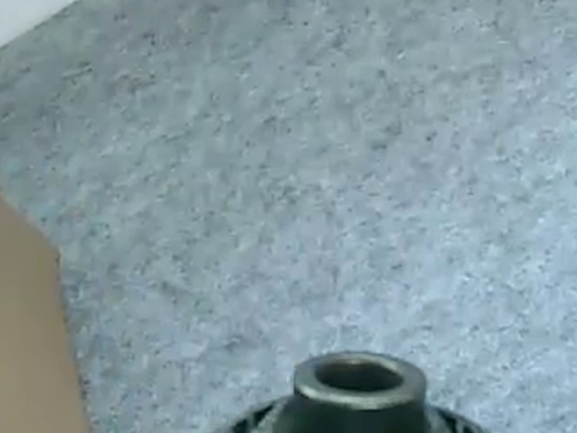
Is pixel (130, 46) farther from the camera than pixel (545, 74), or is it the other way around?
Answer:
pixel (130, 46)
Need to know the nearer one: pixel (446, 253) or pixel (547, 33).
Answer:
pixel (446, 253)
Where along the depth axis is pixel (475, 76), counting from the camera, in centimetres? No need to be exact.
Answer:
28
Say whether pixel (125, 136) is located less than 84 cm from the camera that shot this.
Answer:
Yes.
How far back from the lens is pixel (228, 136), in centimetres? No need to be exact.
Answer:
32
